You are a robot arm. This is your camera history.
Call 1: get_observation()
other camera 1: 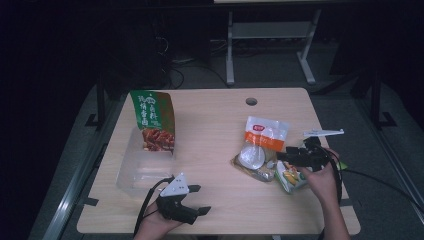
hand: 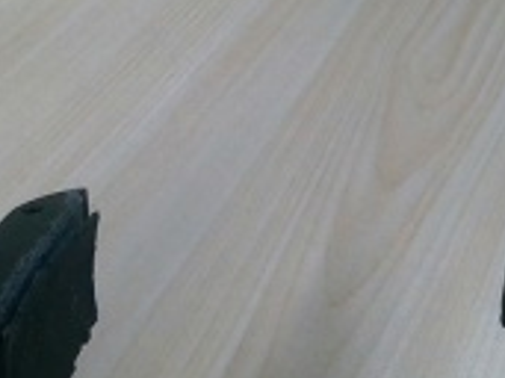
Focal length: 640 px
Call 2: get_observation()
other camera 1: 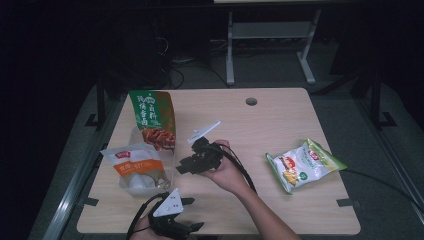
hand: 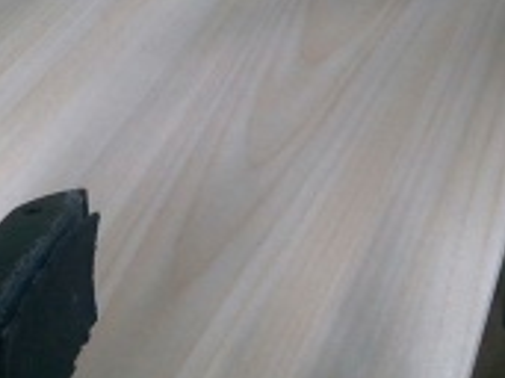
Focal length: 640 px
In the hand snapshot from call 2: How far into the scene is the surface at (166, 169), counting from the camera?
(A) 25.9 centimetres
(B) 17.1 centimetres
(B)
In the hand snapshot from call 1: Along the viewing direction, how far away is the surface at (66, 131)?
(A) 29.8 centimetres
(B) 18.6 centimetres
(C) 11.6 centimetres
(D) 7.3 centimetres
(B)
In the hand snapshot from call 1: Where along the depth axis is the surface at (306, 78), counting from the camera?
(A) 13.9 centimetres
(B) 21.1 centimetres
(B)
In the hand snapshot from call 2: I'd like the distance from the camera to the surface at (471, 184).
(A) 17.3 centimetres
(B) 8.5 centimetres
(A)
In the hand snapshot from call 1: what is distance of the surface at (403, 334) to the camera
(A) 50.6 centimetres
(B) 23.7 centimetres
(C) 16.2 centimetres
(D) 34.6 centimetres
(C)
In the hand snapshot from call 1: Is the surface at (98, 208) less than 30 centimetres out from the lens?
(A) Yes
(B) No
(A)
